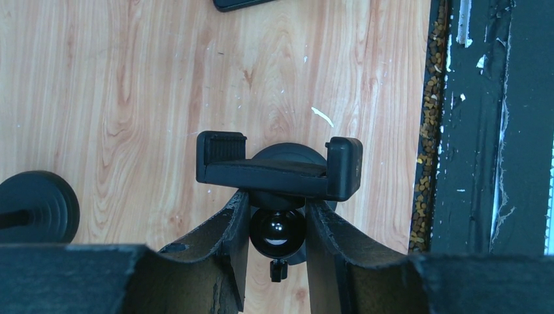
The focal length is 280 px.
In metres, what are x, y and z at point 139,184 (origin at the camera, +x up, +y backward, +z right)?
(-0.031, -0.348, -0.177)

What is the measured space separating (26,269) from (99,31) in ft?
1.387

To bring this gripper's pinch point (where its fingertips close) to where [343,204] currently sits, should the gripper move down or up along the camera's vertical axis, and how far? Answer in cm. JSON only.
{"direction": "down", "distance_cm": 3.4}

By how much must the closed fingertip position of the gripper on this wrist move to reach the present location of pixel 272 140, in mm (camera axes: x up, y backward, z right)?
(40, -186, -10)

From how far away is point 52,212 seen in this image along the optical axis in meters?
0.340

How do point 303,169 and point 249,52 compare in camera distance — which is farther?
point 249,52

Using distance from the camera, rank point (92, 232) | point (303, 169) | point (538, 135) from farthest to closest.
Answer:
point (92, 232) → point (538, 135) → point (303, 169)

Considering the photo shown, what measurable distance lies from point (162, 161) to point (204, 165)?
23.4cm

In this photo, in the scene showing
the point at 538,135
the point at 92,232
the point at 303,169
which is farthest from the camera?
the point at 92,232

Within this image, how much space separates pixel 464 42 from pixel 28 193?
1.804 ft

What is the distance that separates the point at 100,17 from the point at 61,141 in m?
0.166

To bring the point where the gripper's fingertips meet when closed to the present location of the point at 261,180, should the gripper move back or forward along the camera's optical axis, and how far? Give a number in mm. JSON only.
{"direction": "back", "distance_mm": 21}

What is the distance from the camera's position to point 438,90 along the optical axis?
334 millimetres

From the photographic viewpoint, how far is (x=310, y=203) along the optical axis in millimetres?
119

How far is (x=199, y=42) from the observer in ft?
1.135

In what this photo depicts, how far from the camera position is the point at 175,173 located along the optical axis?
34.5 cm

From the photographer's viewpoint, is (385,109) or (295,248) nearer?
(295,248)

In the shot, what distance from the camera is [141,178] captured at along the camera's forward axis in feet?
1.143

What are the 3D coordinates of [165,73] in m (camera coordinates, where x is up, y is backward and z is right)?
(0.107, -0.349, -0.144)

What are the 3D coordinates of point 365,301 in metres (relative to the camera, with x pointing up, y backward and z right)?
(-0.025, -0.050, 0.015)

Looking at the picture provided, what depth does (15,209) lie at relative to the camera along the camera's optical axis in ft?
1.129

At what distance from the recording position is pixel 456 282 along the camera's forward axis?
0.032 m

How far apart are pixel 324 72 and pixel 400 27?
0.102 metres

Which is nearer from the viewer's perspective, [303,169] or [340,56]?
[303,169]

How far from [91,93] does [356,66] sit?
13.05 inches

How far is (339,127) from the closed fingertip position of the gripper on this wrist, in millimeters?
199

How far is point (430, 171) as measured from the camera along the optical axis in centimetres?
33.2
